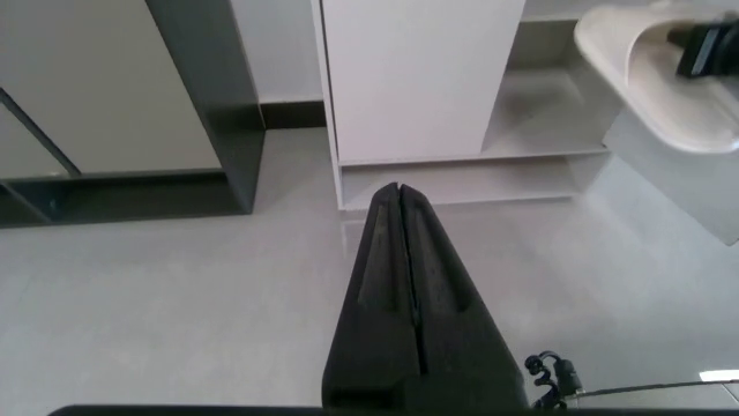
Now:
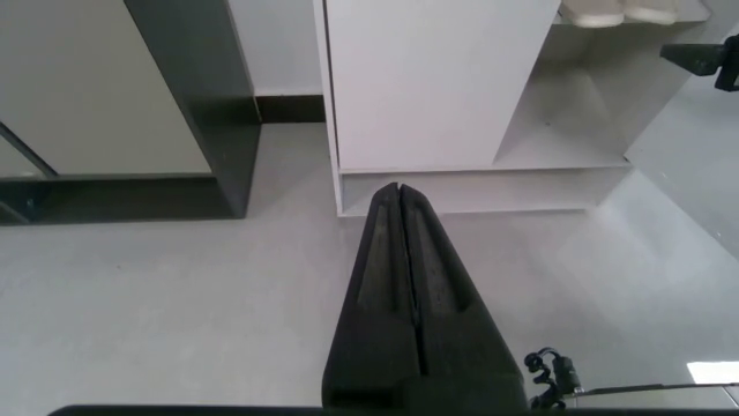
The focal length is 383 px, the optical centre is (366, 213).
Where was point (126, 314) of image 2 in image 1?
[142, 304]
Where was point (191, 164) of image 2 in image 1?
[202, 160]
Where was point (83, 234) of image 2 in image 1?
[101, 233]
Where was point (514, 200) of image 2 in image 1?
[504, 190]
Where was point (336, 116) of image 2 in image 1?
[334, 111]
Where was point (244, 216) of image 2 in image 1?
[251, 212]
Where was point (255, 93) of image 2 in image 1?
[260, 100]
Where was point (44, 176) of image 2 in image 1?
[68, 175]
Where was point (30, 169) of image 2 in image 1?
[56, 168]
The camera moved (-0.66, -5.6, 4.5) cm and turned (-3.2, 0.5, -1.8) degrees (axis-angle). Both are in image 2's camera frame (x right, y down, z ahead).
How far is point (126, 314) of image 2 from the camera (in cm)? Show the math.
In image 1: (142, 304)
Lens distortion: small
With the camera's turn undone = (142, 304) rotated by (3.2, -0.5, 1.8) degrees = (138, 275)
Disparity in y = 275 − 314 = -39 px
Pixels from centre = 275 − 213 = 62 px
Depth = (focal length × move down − pixels from centre × move ahead) ÷ disparity = (383 × (-5.6) − 62 × 4.5) ÷ (-39) = (-2144.8 − 279) ÷ (-39) = -2423.8 ÷ (-39) = 62.1 cm
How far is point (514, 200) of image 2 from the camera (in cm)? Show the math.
In image 1: (504, 190)
Lens distortion: small
With the camera's turn undone = (504, 190) rotated by (3.2, -0.5, 1.8) degrees = (502, 173)
Disparity in y = 173 − 200 = -27 px
Pixels from centre = 173 − 213 = -40 px
Depth = (focal length × move down − pixels from centre × move ahead) ÷ disparity = (383 × (-5.6) − (-40) × 4.5) ÷ (-27) = (-2144.8 − (-180)) ÷ (-27) = -1964.8 ÷ (-27) = 72.8 cm
